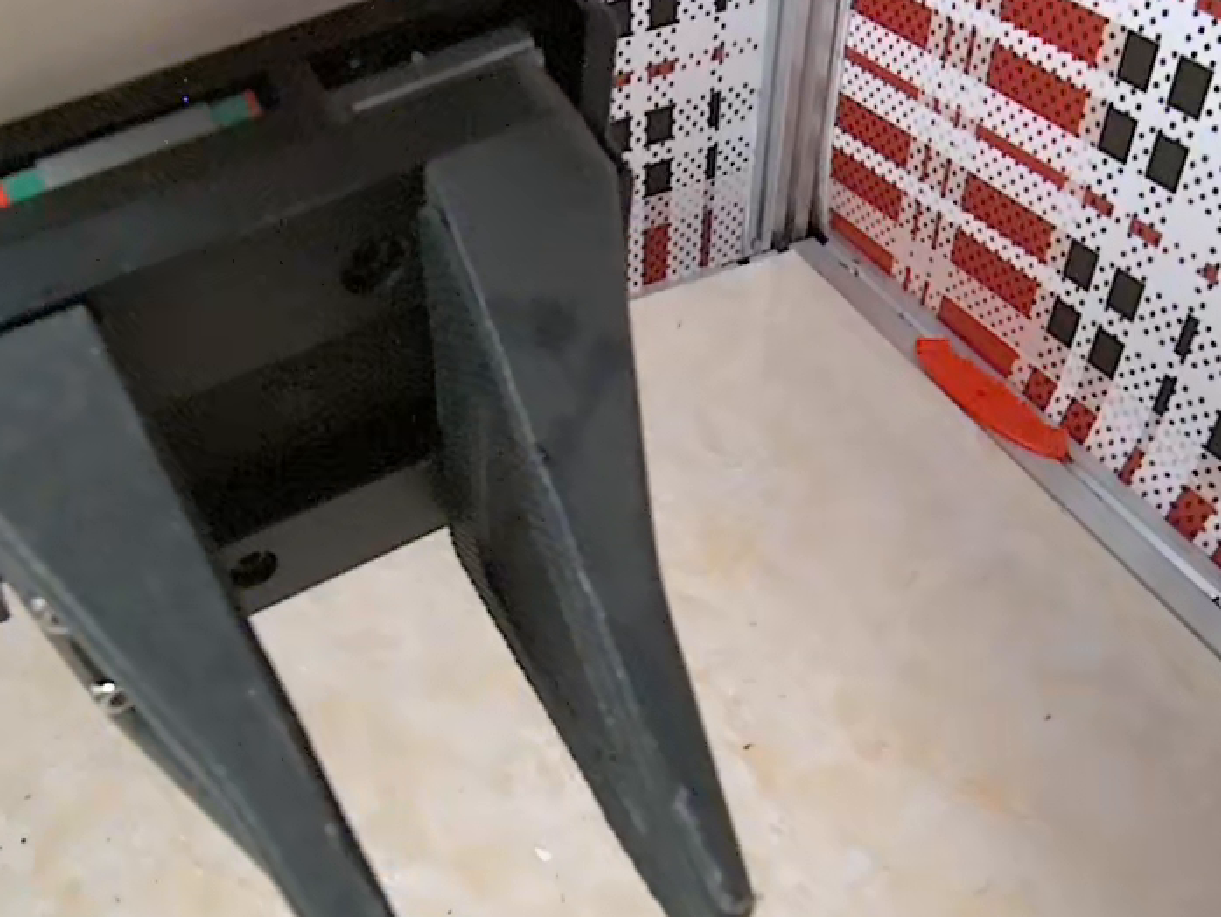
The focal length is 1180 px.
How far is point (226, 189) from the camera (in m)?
0.123
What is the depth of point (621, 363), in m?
0.125
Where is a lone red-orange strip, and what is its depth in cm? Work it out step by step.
Location: (992, 419)
Opposite edges: (918, 337), (1055, 459)
Size in pixels = √((1055 - 918)² + (459 - 337)²) = 183 px
True size ≈ 10.9 cm
Depth = focal length · true size / size in pixels = 1180 · 10.9 / 183 = 70.3 cm
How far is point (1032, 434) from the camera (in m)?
0.654
